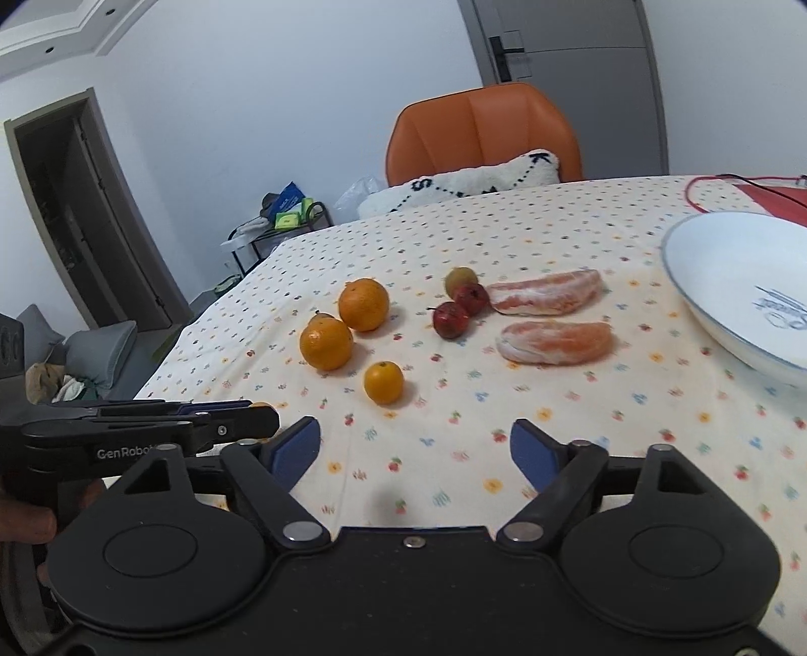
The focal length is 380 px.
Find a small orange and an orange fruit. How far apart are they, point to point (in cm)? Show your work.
Small orange: pixel (326, 340), depth ≈ 25.5 cm
Orange fruit: pixel (362, 299), depth ≈ 28.1 cm
Difference in the image plane ≈ 3.7 cm
Depth difference = 28.1 - 25.5 = 2.6 cm
Straight-line distance = √(difference in the image plane² + depth difference²) = √(3.7² + 2.6²) = 4.5 cm
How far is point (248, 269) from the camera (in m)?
2.230
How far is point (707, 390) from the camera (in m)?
0.157
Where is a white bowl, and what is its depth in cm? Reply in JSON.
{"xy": [732, 274], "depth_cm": 21.2}
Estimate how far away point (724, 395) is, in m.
0.149
